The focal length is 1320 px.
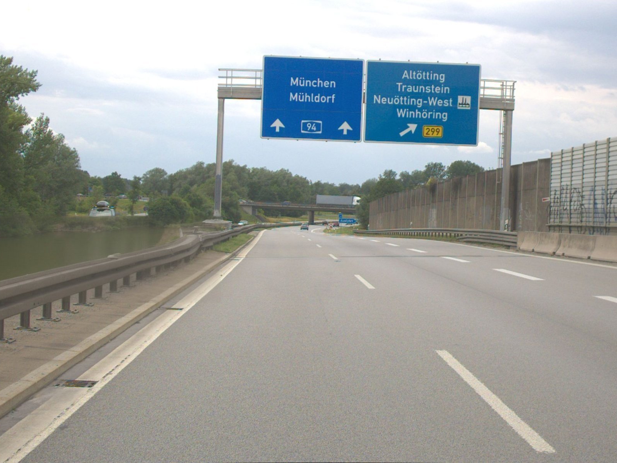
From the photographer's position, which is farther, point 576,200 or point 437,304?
point 576,200

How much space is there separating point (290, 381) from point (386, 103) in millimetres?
57127

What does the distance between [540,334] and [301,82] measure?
52148mm

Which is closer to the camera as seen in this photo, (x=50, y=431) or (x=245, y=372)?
(x=50, y=431)

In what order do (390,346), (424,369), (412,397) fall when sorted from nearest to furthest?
(412,397) → (424,369) → (390,346)

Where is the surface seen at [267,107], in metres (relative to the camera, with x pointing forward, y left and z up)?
(68.33, 2.12, 6.36)

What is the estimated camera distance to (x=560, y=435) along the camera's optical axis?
30.3 feet

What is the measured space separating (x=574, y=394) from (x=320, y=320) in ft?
25.6

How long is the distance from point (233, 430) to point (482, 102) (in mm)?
60419

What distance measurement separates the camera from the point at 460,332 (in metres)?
17.2

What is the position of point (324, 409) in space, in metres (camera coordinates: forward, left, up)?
(10.33, -0.12, -1.39)

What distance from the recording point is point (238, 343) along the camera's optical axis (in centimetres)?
1533

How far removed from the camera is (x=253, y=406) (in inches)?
416

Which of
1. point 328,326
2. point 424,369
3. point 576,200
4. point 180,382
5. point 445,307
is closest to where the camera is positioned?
point 180,382

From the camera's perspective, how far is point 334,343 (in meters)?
15.5

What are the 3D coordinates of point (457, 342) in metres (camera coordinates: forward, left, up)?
(15.85, -1.80, -1.32)

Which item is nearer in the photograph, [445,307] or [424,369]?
[424,369]

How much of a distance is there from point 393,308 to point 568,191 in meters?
36.3

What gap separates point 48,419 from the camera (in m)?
9.82

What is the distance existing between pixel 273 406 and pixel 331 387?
120cm

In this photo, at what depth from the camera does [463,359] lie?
13992 millimetres

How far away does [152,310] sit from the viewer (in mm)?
19141

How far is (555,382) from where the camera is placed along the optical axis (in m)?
12.2
